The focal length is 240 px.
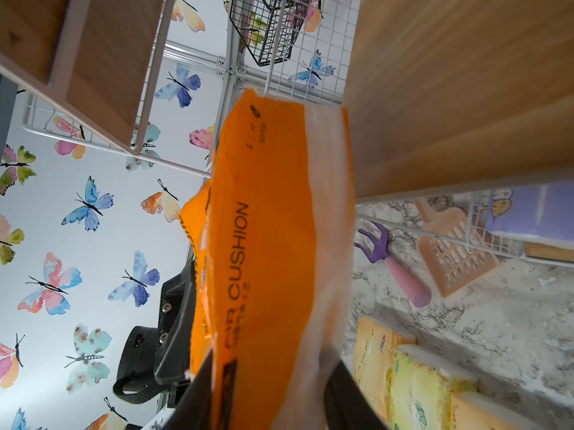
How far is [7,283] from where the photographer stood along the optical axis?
0.538 meters

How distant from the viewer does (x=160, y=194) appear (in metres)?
0.664

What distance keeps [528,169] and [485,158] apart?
0.014 metres

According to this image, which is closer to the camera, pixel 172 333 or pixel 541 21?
pixel 541 21

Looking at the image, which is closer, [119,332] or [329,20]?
[329,20]

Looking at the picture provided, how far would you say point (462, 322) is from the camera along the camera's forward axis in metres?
0.341

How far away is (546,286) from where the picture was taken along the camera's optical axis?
0.270 meters

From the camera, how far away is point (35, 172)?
57.7cm

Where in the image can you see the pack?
[266, 242]

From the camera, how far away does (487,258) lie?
32.1cm

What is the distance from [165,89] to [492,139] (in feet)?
2.589

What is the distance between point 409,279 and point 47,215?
0.855 metres

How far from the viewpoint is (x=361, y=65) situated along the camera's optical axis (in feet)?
0.632

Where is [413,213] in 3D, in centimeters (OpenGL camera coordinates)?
(22.3, 0.3, -45.3)

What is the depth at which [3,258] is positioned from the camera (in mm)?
542

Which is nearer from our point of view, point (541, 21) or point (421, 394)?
point (541, 21)

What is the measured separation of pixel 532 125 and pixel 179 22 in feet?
2.456

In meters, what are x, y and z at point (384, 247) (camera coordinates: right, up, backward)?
(0.190, -0.060, -0.496)
